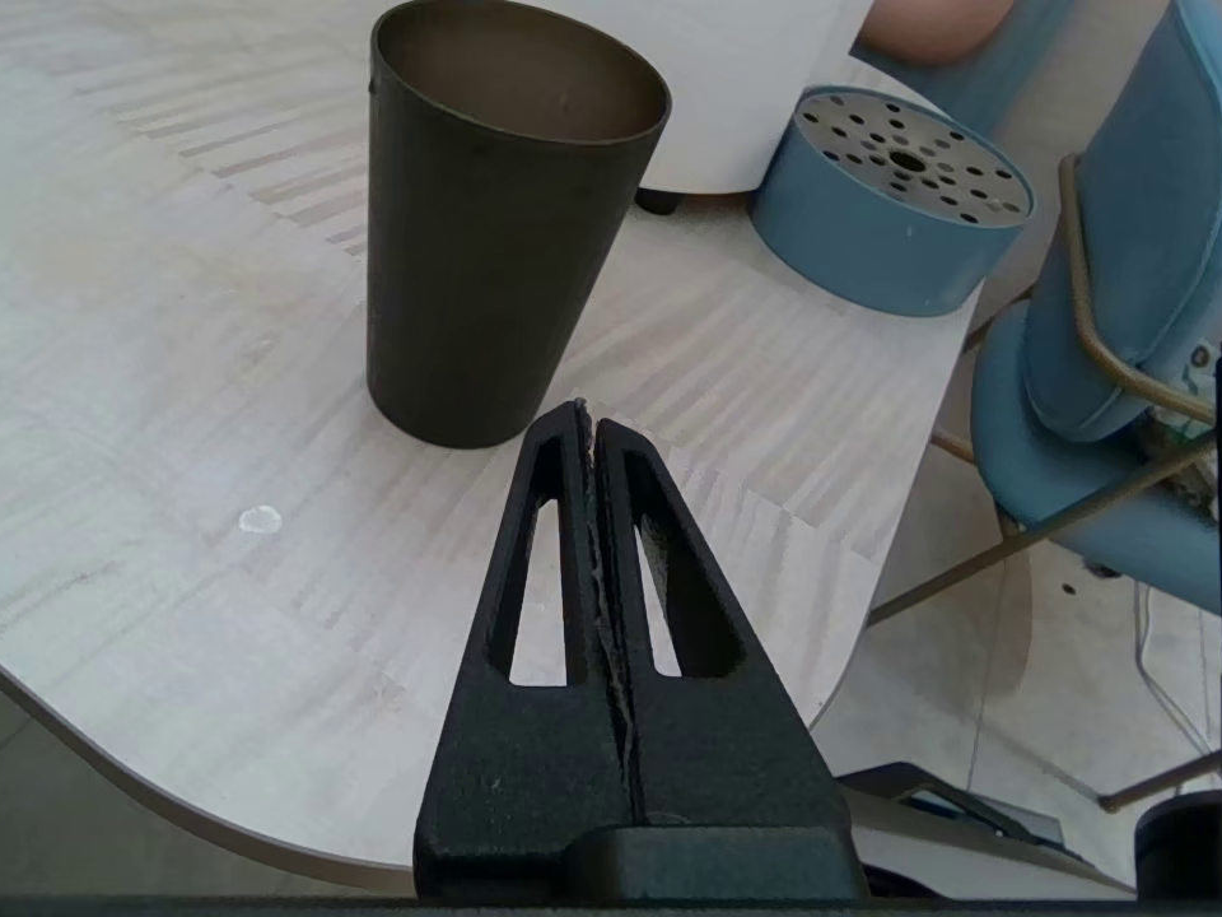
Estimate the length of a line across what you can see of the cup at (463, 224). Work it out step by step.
Physical size ≈ 7.1 cm
Opposite edges: (368, 223), (620, 226)
Apparent size = sqrt((620 - 368)^2 + (226 - 223)^2) = 252 px
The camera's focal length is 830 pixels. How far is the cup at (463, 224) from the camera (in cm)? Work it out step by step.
Depth = focal length * physical size / apparent size = 830 * 7.1 / 252 = 23.4 cm
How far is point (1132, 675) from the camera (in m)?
1.247
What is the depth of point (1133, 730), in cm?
118.2
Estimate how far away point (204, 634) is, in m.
0.222
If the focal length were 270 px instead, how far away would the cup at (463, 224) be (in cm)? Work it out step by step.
Depth = focal length * physical size / apparent size = 270 * 7.1 / 252 = 7.6 cm
